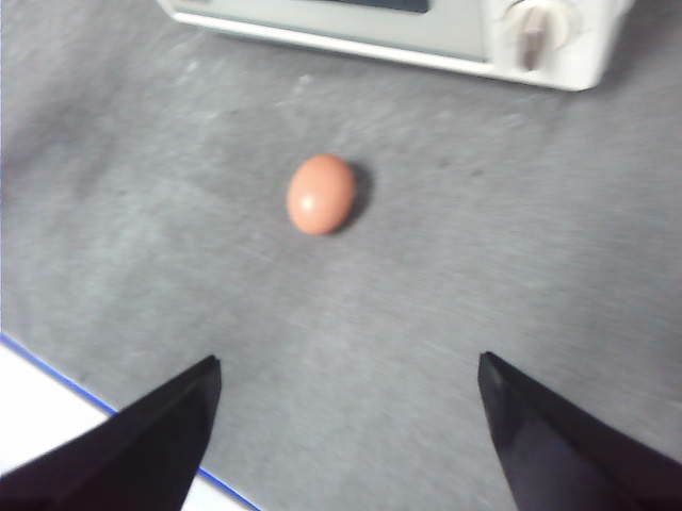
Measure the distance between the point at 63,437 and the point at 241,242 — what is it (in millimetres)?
196

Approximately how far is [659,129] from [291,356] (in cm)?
27.7

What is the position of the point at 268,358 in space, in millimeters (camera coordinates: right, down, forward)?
(-56, 72, 331)

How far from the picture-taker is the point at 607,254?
0.938 feet

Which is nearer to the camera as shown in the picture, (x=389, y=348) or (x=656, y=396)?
(x=656, y=396)

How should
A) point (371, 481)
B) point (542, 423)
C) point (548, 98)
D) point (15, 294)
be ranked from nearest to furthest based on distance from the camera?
point (542, 423)
point (371, 481)
point (548, 98)
point (15, 294)

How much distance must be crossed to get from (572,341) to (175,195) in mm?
320

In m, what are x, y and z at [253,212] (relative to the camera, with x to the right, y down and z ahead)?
(-0.076, -0.033, 0.376)

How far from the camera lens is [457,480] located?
271 mm

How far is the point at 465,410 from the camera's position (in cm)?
28.2

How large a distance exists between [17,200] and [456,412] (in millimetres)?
448

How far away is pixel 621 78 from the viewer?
32.0 centimetres

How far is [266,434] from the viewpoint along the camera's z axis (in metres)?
0.314

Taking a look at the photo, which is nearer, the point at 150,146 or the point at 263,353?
the point at 263,353

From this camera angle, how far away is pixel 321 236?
350 millimetres

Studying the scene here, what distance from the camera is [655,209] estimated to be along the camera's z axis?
0.937 ft

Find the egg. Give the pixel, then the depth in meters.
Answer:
(321, 194), 0.318 meters

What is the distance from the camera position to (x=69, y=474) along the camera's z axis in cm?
7.2
